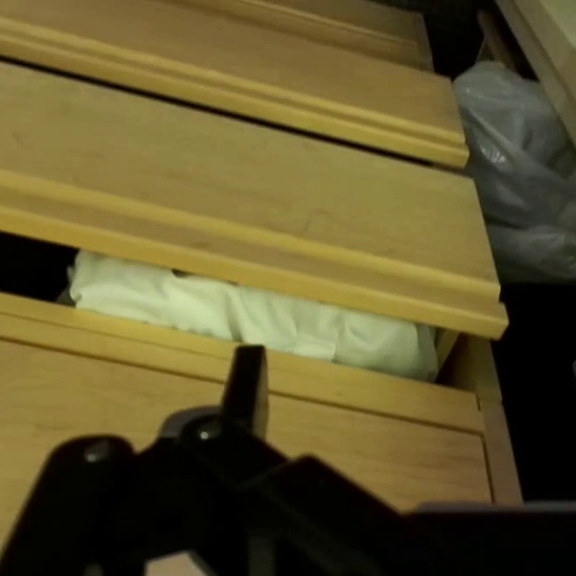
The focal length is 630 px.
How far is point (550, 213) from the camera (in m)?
0.808
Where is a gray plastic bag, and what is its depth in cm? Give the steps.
Pixel: (553, 232)
Edge pixels: (463, 75), (575, 281)
Size in pixels = √((575 - 463)² + (281 - 75)²) = 234 px
Real size ≈ 31.9 cm
Depth = focal length × real size / size in pixels = 630 × 31.9 / 234 = 85.9 cm
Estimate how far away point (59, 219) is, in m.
0.432
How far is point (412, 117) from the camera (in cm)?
66.3
